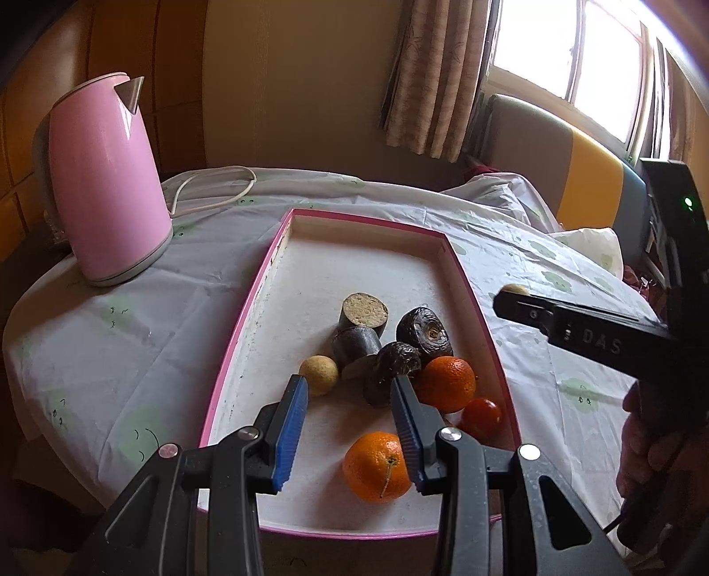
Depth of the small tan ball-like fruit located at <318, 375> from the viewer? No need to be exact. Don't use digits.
one hundred sixty-three millimetres
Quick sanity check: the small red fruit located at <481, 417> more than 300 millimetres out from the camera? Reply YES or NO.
NO
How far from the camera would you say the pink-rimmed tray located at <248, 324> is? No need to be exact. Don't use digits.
one hundred ninety-one millimetres
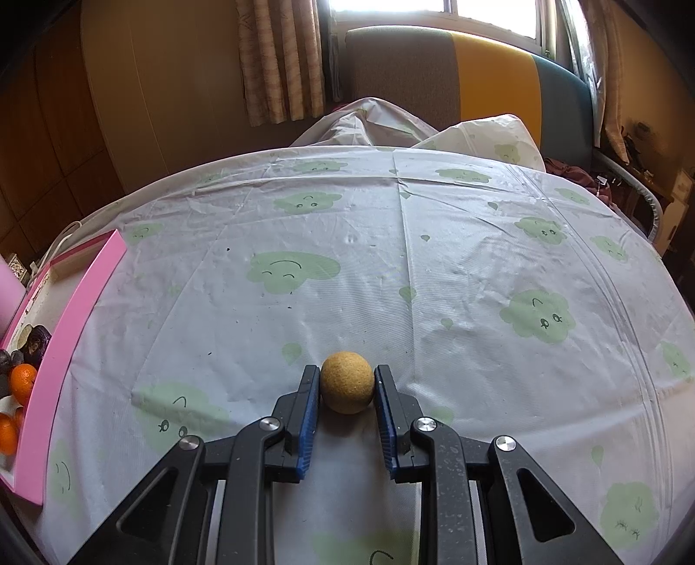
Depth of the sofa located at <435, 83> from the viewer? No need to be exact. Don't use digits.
six hundred forty-nine millimetres
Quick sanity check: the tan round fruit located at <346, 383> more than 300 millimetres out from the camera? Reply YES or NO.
NO
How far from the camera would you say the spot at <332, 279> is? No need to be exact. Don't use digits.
one hundred seventy-five millimetres
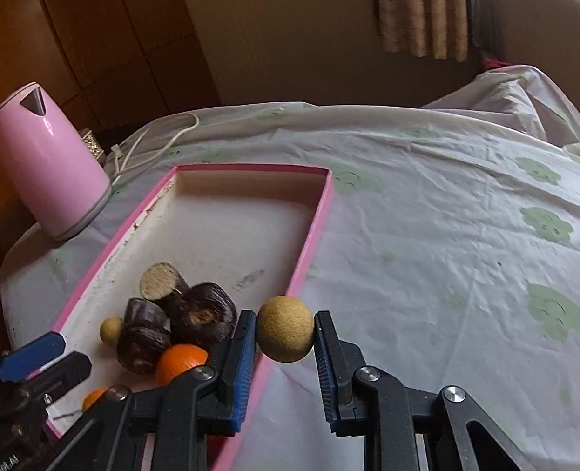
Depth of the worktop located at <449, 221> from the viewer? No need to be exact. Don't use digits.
two hundred twenty-six millimetres
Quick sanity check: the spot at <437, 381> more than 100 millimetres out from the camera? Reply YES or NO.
YES
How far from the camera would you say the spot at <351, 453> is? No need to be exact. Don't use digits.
one hundred twenty-five millimetres
